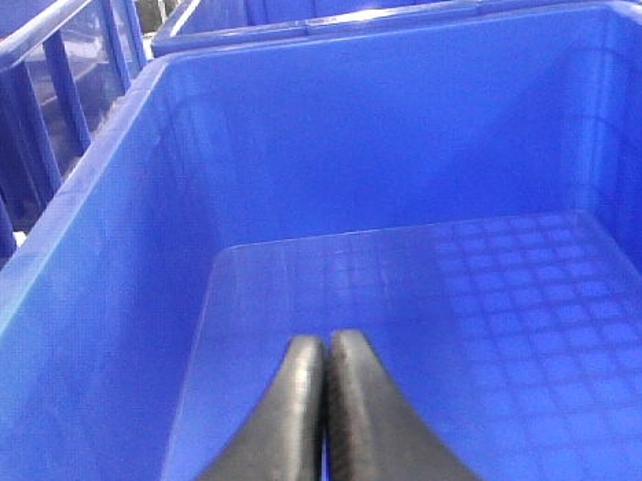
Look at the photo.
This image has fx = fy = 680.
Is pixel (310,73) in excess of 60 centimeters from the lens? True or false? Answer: False.
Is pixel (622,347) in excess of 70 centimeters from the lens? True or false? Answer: False.
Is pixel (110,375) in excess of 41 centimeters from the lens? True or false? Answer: False.
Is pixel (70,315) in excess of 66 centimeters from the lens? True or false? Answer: False.
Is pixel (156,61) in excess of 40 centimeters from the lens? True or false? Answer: True.
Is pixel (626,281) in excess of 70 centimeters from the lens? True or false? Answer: False.
